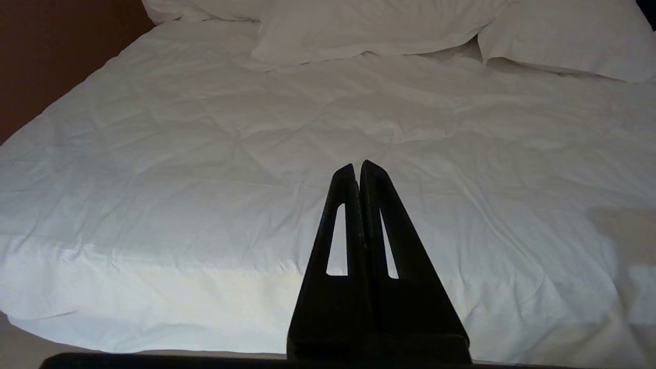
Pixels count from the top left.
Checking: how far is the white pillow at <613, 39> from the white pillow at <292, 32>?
About 78.4 cm
